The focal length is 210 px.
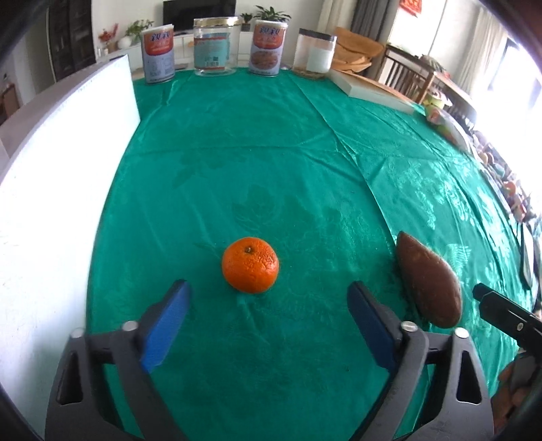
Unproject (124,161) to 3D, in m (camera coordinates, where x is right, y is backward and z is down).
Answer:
(-0.152, -0.175, -0.066)

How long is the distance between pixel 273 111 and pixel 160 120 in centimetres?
15.2

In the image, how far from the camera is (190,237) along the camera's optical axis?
0.143m

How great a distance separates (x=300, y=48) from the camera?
1.083 ft

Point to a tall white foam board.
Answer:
[50,189]

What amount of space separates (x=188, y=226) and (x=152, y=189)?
54 millimetres

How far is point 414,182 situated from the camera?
22.1cm

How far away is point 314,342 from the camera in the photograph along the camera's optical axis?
4.52 inches

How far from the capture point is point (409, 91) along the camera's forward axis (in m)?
1.400

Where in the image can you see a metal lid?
(216, 22)

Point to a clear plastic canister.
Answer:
(314, 52)

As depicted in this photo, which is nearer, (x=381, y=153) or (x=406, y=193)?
(x=406, y=193)

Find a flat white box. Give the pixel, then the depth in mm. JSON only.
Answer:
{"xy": [369, 90], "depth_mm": 340}

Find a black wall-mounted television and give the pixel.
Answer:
[199,13]

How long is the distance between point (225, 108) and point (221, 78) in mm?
138

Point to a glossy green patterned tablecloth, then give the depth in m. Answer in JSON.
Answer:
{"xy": [257, 163], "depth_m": 0.192}

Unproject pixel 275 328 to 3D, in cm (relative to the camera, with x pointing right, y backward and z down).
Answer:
(0.4, -11.8, 6.3)

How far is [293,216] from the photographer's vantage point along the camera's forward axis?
6.47 inches

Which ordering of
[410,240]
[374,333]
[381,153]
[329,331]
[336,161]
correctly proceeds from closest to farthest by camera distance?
[374,333]
[329,331]
[410,240]
[336,161]
[381,153]

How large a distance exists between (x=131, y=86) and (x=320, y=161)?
24.1 cm

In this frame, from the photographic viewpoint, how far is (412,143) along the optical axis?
11.24 inches

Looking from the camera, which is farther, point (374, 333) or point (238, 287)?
point (238, 287)

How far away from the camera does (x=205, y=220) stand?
152 mm
